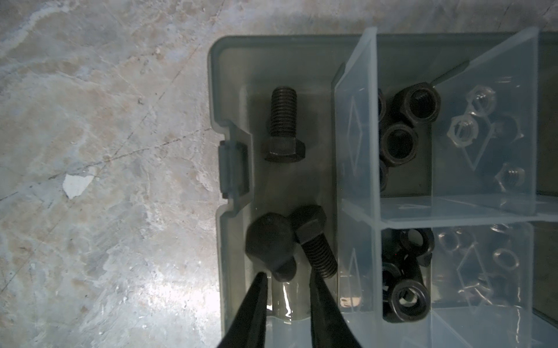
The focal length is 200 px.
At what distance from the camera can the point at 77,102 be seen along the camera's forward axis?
0.423 feet

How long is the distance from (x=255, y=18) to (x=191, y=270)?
16.7cm

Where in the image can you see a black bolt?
(269, 240)

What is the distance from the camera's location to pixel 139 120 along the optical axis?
131mm

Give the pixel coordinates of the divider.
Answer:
(355, 120)

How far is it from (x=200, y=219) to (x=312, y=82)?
0.371ft

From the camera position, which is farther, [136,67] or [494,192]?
[136,67]

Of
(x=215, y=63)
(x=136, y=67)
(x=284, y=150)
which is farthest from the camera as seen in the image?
(x=136, y=67)

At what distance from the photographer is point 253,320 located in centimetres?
6.6

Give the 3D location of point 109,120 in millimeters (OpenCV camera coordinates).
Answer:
(-115, -32, 130)

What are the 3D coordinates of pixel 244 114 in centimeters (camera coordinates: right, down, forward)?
(-2.5, -3.6, 13.1)

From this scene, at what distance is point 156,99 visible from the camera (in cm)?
13.1

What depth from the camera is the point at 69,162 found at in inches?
5.12

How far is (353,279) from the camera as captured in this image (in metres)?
0.11

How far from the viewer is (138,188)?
13.2 centimetres

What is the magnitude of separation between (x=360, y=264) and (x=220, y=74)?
0.359ft

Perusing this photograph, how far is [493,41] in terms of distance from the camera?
0.09 meters

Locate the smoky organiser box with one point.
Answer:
[215, 90]

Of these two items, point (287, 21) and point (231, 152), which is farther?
point (287, 21)

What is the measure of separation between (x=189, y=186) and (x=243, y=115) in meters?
0.06
